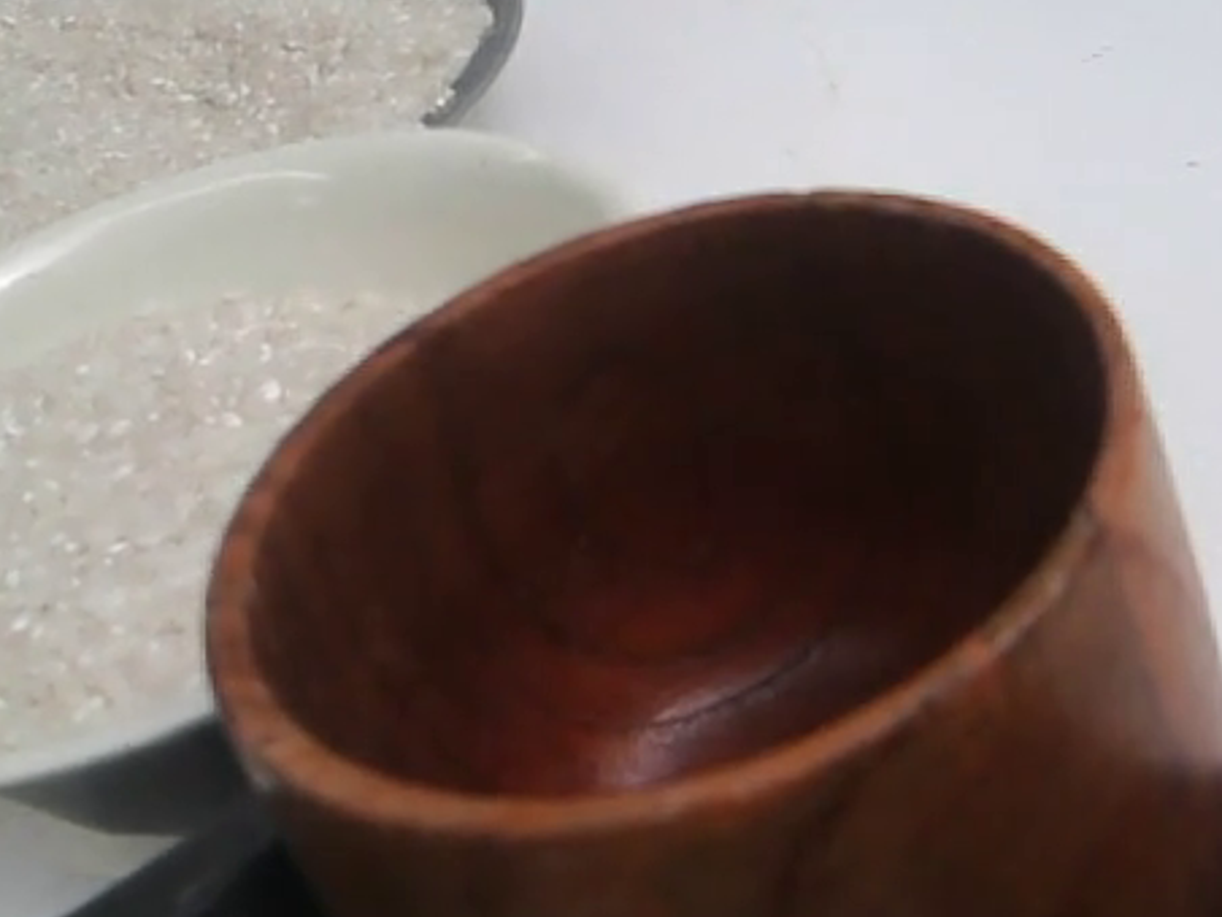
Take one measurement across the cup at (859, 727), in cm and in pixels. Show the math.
Real size ~ 6.1 cm
Edges: (314, 886), (1207, 627)
Size in pixels = sqrt((1207 - 314)**2 + (886 - 627)**2) = 930 px
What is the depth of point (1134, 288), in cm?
23.4
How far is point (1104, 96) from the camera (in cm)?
28.6
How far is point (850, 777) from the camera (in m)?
0.070
